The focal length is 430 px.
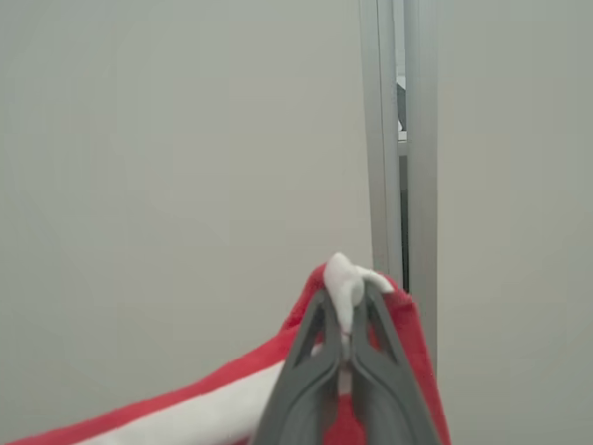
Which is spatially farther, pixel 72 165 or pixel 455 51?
pixel 72 165

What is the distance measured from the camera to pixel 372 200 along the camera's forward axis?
52.0cm

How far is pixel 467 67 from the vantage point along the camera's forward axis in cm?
46.6

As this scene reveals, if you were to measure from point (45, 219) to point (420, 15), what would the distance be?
20.10 inches

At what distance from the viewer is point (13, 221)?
23.23 inches

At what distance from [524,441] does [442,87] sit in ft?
1.473

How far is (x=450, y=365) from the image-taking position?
522 millimetres

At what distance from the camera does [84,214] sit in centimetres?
59.4

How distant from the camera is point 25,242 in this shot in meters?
0.604

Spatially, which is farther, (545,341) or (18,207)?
(18,207)

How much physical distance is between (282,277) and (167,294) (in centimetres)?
17.7

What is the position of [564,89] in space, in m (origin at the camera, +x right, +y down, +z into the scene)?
(0.278, -0.139, 0.434)

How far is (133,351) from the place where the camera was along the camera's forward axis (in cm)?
66.3

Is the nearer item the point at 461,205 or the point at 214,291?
the point at 461,205

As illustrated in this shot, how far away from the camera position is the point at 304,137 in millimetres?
536

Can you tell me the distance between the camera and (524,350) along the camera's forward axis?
487 millimetres

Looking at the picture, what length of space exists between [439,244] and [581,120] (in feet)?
0.651

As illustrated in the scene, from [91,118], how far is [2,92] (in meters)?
0.106

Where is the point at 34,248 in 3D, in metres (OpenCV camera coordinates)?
(-0.350, 0.037, 0.614)

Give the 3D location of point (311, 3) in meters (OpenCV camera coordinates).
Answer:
(0.016, -0.215, 0.445)

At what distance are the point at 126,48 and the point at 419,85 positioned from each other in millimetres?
325
